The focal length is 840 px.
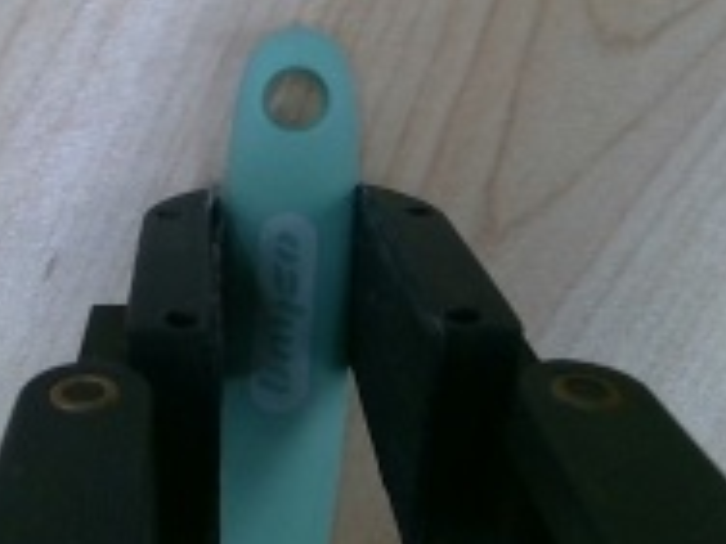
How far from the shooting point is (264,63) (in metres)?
0.10

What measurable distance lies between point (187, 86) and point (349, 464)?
0.05 m

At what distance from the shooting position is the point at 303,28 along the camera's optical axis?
10.4 centimetres

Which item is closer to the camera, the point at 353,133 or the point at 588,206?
the point at 353,133

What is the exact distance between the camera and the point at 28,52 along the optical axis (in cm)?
10.1

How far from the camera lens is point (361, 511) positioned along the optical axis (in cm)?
11.1

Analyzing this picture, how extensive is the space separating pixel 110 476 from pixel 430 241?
0.130 feet

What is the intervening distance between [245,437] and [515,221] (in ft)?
0.15

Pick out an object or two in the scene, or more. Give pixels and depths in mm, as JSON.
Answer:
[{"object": "flat mint-green handle", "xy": [287, 156], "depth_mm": 90}]

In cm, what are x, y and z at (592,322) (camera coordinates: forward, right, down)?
(11.8, 2.9, 0.6)

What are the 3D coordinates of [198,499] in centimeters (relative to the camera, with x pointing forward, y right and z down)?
(7.4, -1.5, 2.0)

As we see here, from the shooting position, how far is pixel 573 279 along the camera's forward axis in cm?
11.7

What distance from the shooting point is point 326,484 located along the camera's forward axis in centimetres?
9.6

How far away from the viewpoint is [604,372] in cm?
7.7

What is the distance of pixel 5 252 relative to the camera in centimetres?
10.5

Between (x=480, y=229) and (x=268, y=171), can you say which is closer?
(x=268, y=171)

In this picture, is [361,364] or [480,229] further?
[480,229]

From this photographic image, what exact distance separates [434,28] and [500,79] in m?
0.01
